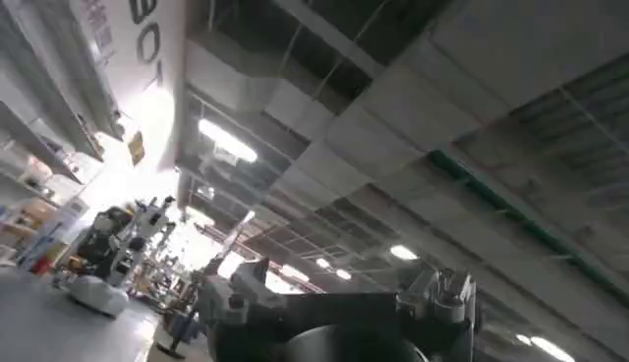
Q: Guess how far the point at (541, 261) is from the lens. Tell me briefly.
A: Depth: 4.54 m.
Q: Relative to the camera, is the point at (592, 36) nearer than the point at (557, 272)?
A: Yes
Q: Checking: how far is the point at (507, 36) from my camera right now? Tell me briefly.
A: Approximately 2.17 m.
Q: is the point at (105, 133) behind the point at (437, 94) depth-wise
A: Yes
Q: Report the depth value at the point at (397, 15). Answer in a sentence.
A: Its depth is about 3.36 m.
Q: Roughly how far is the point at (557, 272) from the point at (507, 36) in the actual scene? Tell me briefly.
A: Close to 3.91 m.
